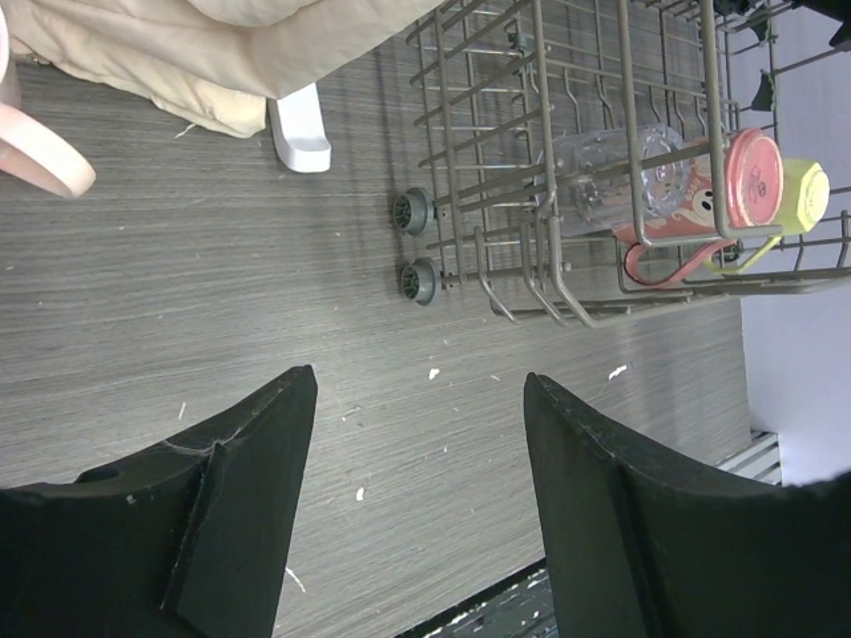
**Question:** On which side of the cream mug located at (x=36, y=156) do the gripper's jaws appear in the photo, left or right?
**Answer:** Right.

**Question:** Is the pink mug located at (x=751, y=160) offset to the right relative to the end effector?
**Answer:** Yes.

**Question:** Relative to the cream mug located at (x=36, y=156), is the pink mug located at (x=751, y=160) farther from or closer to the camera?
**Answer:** Farther.

